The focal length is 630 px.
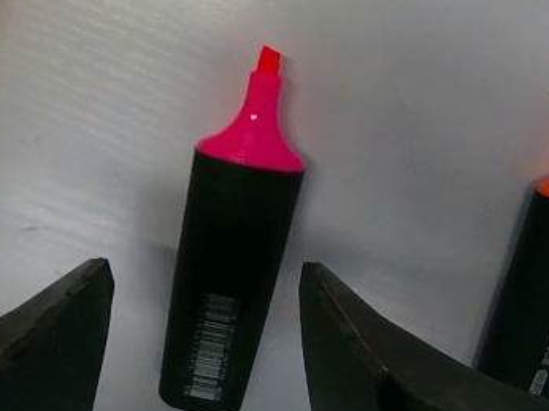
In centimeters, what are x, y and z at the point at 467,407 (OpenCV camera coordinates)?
(2.1, 2.2, 7.0)

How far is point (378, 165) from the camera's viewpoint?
16.2cm

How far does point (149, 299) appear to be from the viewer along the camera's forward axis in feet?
0.57

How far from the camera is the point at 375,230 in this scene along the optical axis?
16.7cm

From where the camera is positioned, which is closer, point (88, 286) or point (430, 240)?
point (88, 286)

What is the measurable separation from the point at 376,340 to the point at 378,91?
0.08 meters

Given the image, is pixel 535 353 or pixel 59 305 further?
pixel 535 353

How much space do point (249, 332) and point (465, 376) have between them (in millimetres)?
86

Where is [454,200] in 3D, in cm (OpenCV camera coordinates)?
(4.6, -0.1, 16.5)

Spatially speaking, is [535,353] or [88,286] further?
[535,353]

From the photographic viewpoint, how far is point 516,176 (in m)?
0.16

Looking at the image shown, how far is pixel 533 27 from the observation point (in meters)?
0.15

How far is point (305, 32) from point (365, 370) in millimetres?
93

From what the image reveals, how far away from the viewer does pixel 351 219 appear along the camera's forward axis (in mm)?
166

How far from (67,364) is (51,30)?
0.09 meters

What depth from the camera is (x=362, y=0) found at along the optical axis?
151 millimetres

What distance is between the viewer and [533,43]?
0.507 feet

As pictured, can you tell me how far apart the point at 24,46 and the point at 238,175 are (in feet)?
0.21

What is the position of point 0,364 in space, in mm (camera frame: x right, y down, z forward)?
(-38, 22, 83)

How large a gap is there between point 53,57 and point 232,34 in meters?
0.05

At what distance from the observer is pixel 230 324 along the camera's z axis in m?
0.16
